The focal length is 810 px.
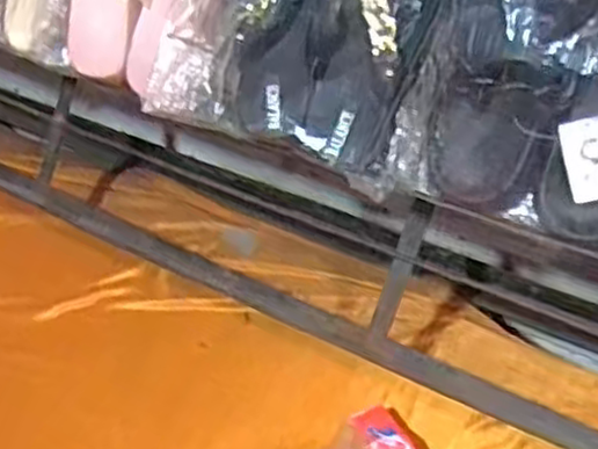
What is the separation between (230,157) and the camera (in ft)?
4.39

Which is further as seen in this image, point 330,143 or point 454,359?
point 454,359

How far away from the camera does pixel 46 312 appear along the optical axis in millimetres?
1069

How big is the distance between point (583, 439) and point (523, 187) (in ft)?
1.08

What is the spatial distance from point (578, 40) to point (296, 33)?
23.6 cm

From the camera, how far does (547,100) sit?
0.57m

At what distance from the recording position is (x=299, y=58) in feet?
2.27

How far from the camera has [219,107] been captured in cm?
73.0

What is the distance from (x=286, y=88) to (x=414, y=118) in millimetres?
116

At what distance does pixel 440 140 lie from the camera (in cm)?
64.3

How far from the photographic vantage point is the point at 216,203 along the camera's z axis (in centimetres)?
124.4

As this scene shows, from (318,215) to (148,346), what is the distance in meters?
0.29

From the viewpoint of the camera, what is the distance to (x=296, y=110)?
71.1 centimetres

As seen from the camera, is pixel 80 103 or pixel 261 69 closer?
pixel 261 69

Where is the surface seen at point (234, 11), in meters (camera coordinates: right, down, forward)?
(-0.057, -0.189, 0.709)

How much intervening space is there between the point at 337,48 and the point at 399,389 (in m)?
0.45

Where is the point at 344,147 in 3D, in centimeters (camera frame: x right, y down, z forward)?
(3.9, -6.5, 68.9)

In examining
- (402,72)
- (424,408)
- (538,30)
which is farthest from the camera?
(424,408)

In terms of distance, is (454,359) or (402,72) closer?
(402,72)

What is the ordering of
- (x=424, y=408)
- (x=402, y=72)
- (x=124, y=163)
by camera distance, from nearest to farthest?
(x=402, y=72) → (x=424, y=408) → (x=124, y=163)

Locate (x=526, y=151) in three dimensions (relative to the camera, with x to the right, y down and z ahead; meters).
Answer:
(0.171, -0.055, 0.622)

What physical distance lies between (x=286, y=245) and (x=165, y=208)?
196 mm

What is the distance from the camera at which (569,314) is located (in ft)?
3.34
